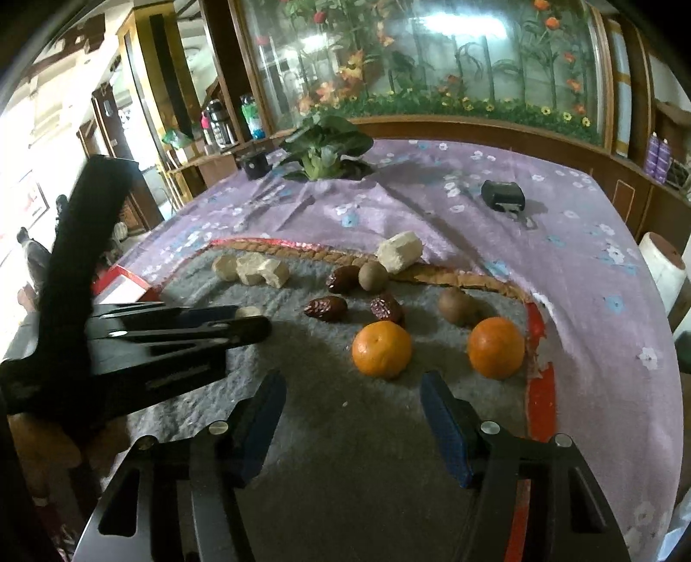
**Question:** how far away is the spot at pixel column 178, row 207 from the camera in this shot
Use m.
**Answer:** 1.878m

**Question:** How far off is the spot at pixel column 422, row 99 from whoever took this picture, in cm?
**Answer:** 92.8cm

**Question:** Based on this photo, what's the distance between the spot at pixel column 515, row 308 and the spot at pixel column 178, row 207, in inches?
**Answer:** 98.9in

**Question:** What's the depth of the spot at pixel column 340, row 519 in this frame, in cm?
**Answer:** 10.2cm

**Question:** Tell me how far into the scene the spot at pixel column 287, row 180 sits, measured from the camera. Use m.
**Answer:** 0.467m

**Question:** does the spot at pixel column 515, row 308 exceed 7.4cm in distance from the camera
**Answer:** yep

